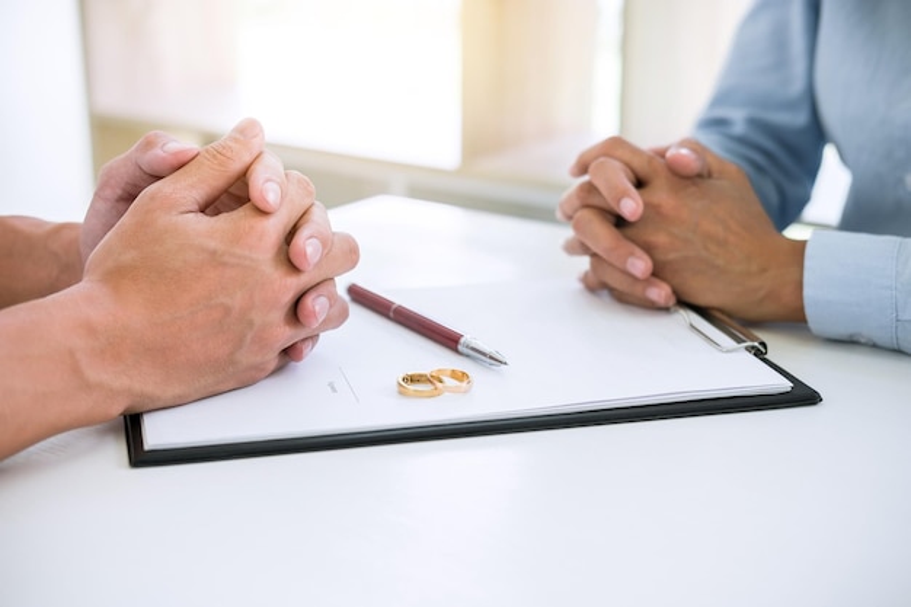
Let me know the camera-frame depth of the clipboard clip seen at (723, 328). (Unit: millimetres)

About 852 millimetres.

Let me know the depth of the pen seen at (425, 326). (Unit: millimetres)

About 821 millimetres.

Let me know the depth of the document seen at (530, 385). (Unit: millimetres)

About 756 millimetres.

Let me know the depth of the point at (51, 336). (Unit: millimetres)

About 706 millimetres.

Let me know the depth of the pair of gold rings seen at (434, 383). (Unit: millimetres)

About 750 millimetres.

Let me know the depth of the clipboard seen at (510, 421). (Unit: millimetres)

About 729 millimetres.

